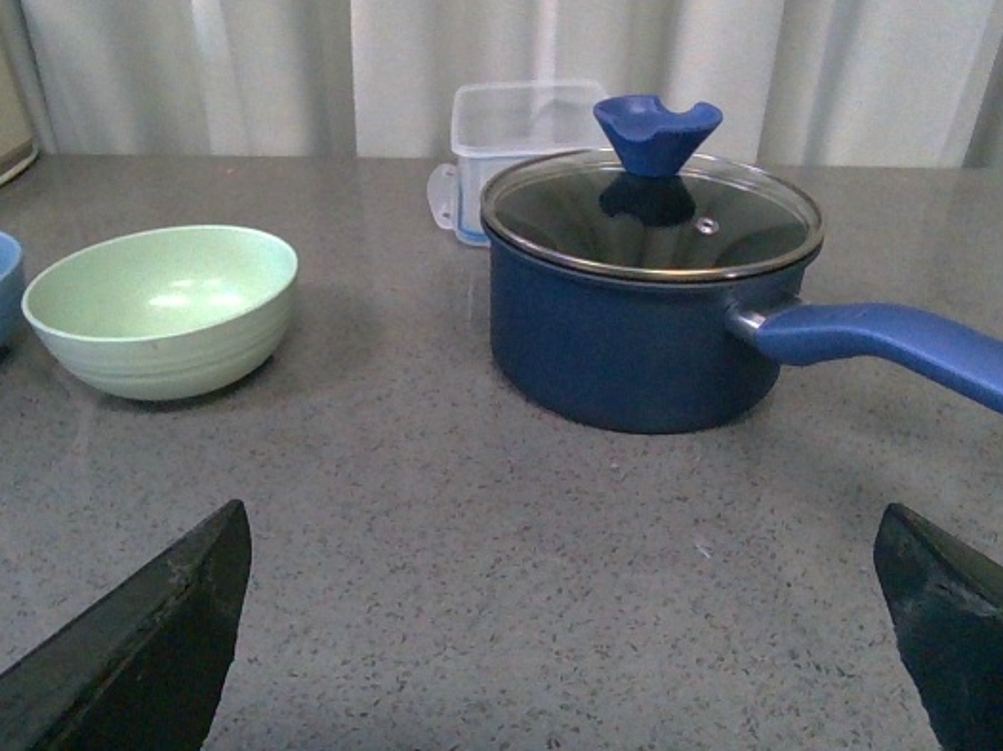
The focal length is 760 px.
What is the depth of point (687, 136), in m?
0.341
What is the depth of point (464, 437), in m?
0.360
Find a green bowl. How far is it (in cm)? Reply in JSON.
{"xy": [163, 313], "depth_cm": 43.0}
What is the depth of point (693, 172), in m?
0.400
